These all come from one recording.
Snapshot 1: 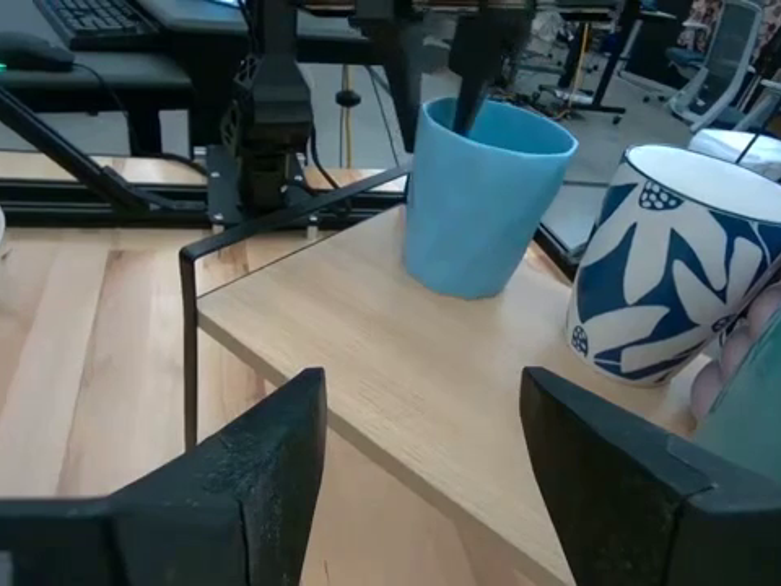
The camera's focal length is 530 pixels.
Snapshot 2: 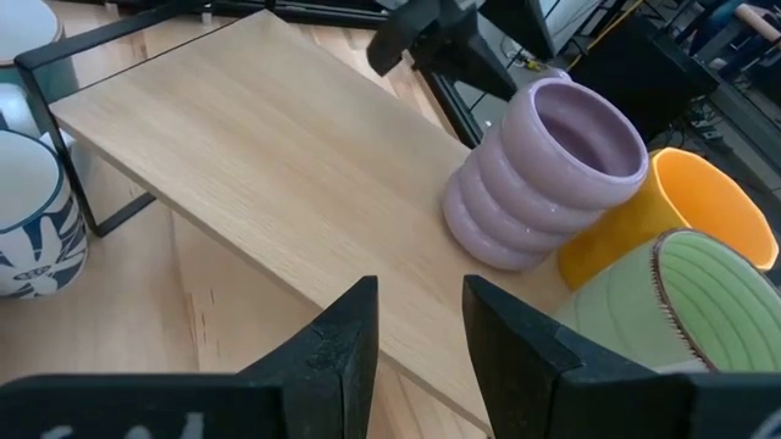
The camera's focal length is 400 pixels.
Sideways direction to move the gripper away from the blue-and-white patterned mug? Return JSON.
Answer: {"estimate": "right"}
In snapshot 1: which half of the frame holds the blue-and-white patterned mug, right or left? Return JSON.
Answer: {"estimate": "right"}
